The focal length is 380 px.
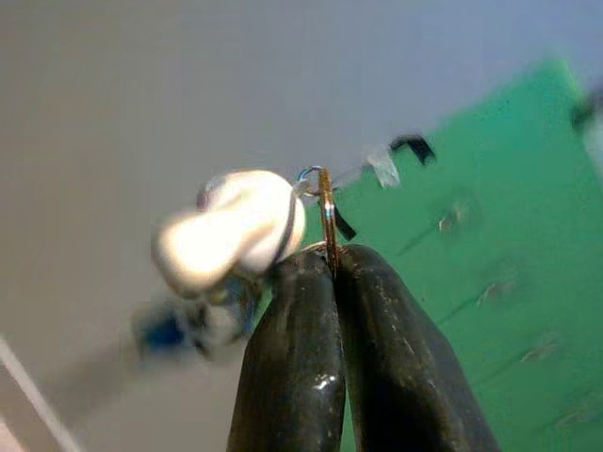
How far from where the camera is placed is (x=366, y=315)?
2.63 inches

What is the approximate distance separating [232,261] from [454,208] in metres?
0.367

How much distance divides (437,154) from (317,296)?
0.369 meters

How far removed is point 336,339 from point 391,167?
1.219 ft

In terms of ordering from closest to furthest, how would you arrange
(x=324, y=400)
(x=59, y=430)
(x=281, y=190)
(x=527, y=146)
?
(x=324, y=400) → (x=281, y=190) → (x=527, y=146) → (x=59, y=430)

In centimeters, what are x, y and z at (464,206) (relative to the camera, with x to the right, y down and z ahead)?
(17.1, -2.0, 40.1)

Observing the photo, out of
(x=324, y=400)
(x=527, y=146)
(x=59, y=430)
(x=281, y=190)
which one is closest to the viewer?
(x=324, y=400)

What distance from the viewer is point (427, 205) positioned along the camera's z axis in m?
0.409

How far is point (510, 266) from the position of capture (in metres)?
0.403

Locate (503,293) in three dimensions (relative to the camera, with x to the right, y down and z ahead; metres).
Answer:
(0.219, 0.074, 0.410)

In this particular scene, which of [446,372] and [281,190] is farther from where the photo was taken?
[281,190]

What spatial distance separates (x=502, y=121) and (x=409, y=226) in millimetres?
140

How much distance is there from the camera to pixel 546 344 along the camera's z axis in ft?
1.349

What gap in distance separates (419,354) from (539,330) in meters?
0.435

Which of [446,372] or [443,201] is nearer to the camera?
[446,372]

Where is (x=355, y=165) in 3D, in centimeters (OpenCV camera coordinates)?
(6.0, -6.7, 42.3)

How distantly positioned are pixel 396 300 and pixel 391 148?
14.39 inches

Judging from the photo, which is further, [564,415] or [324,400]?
[564,415]

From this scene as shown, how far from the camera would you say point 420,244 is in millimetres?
418

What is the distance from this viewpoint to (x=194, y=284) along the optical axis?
0.077 meters

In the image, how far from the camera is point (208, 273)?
7.8 cm

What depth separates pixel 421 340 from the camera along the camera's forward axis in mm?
61

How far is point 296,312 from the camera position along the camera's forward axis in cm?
6.5
